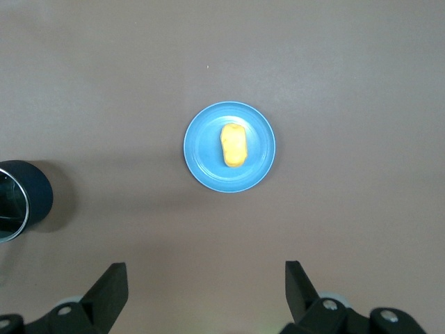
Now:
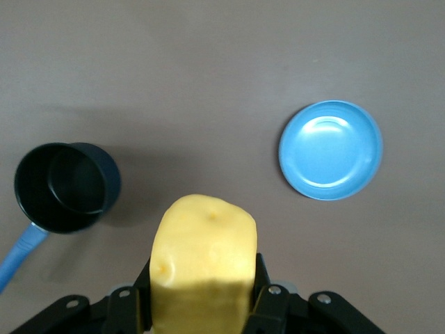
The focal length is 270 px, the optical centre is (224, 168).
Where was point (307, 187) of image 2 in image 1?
[215, 182]
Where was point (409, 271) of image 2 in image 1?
[322, 250]
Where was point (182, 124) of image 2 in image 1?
[97, 136]
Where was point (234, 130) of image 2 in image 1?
[144, 136]
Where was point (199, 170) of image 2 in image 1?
[118, 175]
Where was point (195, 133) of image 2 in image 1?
[110, 143]
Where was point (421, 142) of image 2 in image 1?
[316, 131]
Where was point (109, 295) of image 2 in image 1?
on the gripper
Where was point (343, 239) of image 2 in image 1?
[256, 225]
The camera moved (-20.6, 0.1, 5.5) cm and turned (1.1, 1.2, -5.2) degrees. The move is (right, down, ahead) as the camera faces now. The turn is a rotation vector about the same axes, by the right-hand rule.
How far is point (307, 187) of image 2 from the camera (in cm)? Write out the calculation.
In image 1: (215, 182)
Lens distortion: small
Corrected for the turn = (215, 182) rotated by (-1.1, -1.2, 5.2) degrees = (208, 186)
Disparity in x = 208 − 307 = -99 px
Pixels from centre = 208 − 224 = -16 px
Depth = (focal length × move right − pixels from centre × move ahead) / disparity = (270 × (-20.6) − (-16) × 5.5) / (-99) = (-5562 − (-88)) / (-99) = -5474 / (-99) = 55.3 cm
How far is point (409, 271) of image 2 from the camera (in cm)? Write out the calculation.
In image 1: (322, 250)
Lens distortion: small
Corrected for the turn = (322, 250) rotated by (-1.1, -1.2, 5.2) degrees = (308, 263)
Disparity in x = 308 − 409 = -101 px
Pixels from centre = 308 − 224 = 84 px
Depth = (focal length × move right − pixels from centre × move ahead) / disparity = (270 × (-20.6) − 84 × 5.5) / (-101) = (-5562 − 462) / (-101) = -6024 / (-101) = 59.6 cm
